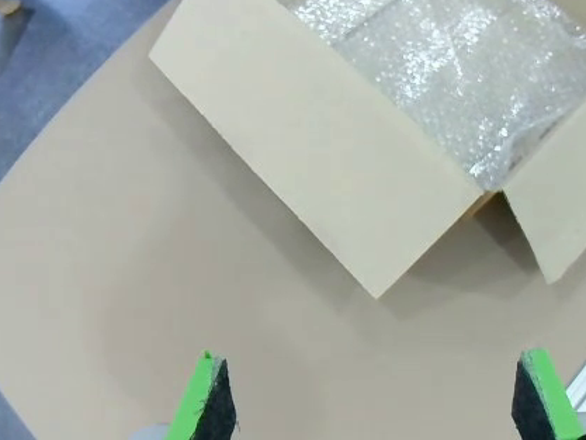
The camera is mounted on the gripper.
How far does the point at column 287, row 145 sit from the point at column 96, row 139? (Unit: m) No need to be exact. Leave out the unit. -> 0.23
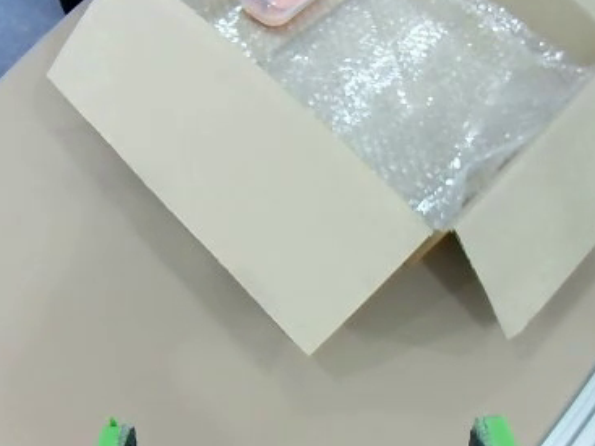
How far does the point at column 320, row 443 sit from the point at column 128, row 111? (Unit: m) No need to be exact. Leave out the unit. -> 0.31
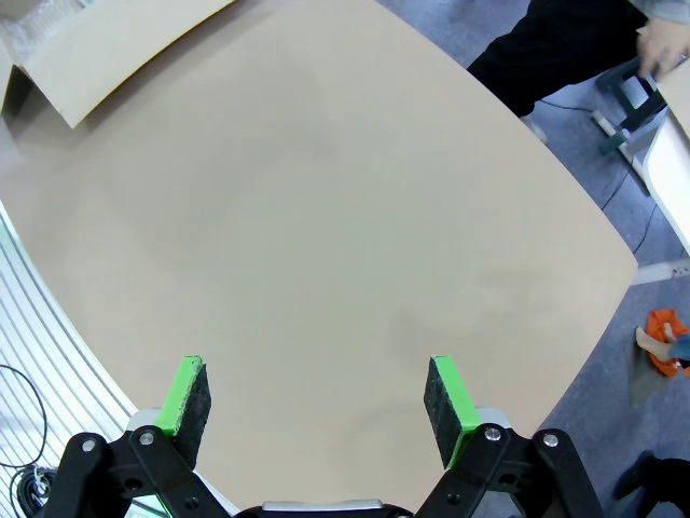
How far does the point at column 433, row 353 sit from the point at column 449, row 27? (Unit: m) No need to be exact. Leave out the unit. -> 1.69
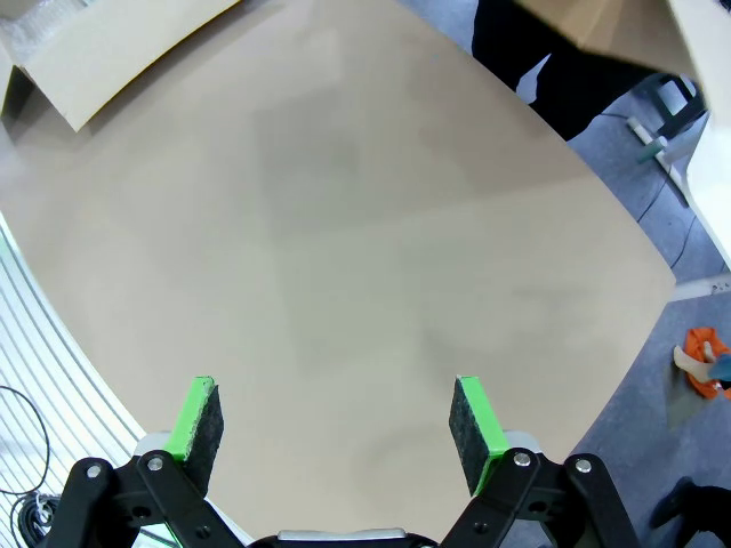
How far does the point at column 181, row 240 sit from the point at column 46, row 328? (Unit: m) No need to be exact. Leave out the unit. -> 0.35
